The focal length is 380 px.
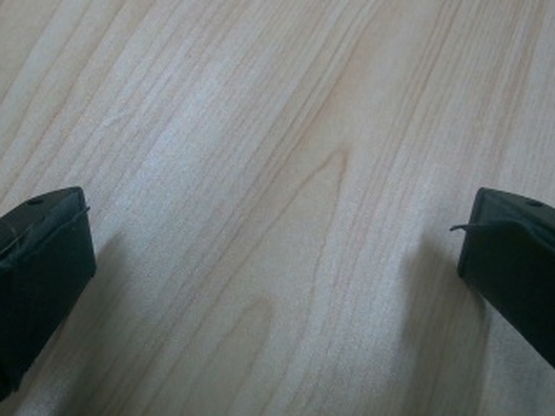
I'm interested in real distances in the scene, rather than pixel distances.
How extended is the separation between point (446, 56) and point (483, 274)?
0.263ft

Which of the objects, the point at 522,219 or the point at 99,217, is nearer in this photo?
the point at 522,219

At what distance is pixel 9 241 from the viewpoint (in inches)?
2.24

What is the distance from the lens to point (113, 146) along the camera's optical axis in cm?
10.7

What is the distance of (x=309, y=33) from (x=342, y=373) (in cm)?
10.6

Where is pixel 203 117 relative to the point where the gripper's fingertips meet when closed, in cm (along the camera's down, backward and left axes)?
(-3.0, -0.1, 2.3)

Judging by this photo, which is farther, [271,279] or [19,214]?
[271,279]

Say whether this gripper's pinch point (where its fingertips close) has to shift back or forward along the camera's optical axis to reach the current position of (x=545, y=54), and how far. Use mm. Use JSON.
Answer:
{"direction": "forward", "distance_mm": 21}

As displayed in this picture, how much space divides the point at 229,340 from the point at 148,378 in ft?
0.07

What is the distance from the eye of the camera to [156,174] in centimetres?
10.4

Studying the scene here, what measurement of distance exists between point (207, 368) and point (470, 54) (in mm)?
128

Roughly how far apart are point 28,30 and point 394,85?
12.4cm

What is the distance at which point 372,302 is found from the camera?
3.79 inches

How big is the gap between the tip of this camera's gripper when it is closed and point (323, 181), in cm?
1.6

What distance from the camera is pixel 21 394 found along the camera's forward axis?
81 mm

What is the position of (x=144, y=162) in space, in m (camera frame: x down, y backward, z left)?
(-0.013, -0.105, 0.038)

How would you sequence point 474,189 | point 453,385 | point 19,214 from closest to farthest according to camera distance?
point 19,214, point 453,385, point 474,189

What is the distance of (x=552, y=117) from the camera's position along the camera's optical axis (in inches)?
4.85

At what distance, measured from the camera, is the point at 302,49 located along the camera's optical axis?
0.13 metres

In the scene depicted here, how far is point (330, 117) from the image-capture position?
117mm

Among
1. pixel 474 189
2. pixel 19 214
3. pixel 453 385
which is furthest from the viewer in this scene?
pixel 474 189

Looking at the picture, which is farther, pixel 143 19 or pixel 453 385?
pixel 143 19

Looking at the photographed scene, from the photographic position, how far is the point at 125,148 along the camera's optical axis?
0.350 feet

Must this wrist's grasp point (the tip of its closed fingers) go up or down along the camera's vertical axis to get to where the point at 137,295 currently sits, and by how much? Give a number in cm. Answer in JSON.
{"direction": "down", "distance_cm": 2.0}

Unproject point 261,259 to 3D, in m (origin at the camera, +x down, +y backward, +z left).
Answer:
(0.013, -0.098, 0.004)

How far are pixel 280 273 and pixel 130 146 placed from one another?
5.6cm

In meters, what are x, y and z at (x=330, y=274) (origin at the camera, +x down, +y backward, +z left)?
(0.017, -0.098, -0.013)
